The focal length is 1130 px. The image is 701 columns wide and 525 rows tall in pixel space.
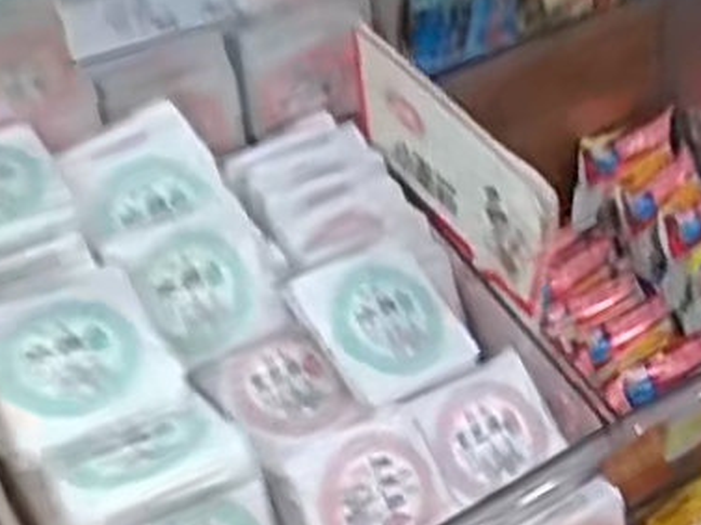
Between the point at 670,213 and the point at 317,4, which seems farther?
the point at 670,213

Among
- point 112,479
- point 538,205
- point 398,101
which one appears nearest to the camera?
point 112,479

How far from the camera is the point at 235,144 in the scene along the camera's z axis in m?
0.742

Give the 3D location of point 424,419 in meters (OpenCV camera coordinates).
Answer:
(0.042, 0.088, 0.630)

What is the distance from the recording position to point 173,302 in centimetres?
62.3

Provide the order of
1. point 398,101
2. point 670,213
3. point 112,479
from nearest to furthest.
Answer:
point 112,479 → point 398,101 → point 670,213

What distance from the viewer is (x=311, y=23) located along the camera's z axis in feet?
2.501

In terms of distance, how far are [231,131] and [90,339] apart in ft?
0.738

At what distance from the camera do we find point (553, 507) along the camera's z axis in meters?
0.649

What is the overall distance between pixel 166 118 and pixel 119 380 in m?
0.174

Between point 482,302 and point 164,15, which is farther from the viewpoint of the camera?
point 482,302

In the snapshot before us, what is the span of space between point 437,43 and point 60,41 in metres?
0.295

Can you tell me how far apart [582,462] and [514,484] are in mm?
41

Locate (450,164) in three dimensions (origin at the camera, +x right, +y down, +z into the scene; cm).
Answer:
(5.9, -5.7, 66.0)

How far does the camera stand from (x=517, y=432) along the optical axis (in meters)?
0.643

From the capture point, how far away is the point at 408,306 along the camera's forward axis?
0.648 metres

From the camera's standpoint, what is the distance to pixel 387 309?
640mm

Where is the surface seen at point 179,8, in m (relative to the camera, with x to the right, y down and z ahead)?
(-0.092, -0.137, 0.618)

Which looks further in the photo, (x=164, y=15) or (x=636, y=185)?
(x=636, y=185)

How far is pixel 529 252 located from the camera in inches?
24.49

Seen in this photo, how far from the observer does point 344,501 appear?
1.916ft

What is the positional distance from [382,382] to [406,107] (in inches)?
6.66

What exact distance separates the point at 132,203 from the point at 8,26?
115 millimetres
